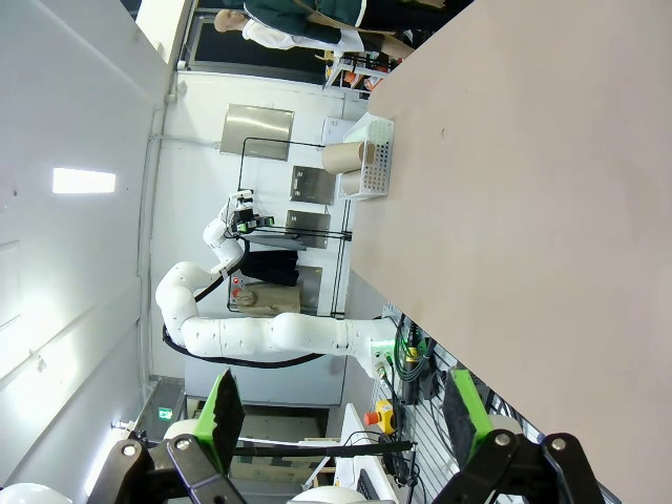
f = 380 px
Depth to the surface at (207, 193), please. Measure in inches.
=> 157.4 in.
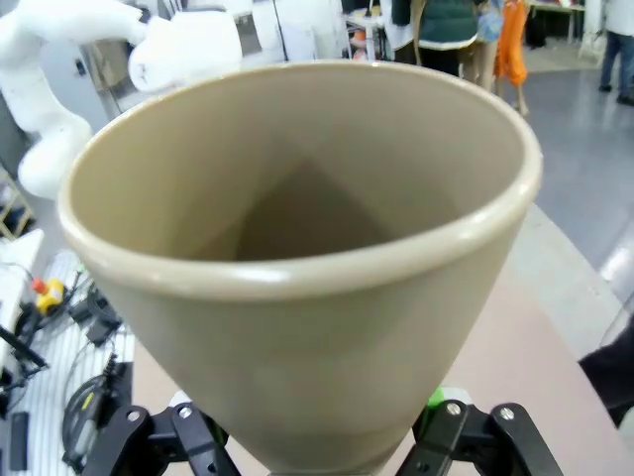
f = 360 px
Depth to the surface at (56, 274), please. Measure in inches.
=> 34.4 in.
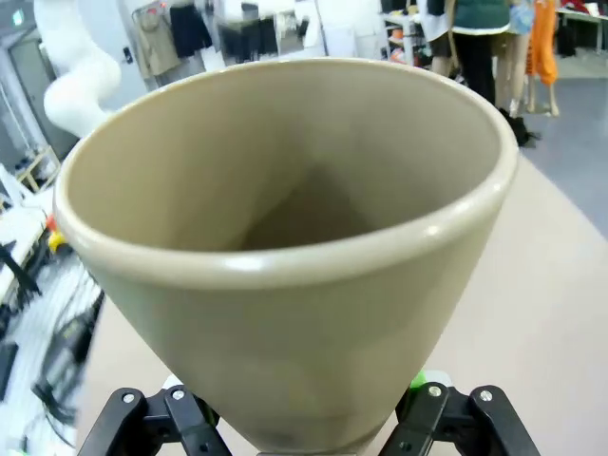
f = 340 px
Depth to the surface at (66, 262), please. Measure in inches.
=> 29.1 in.
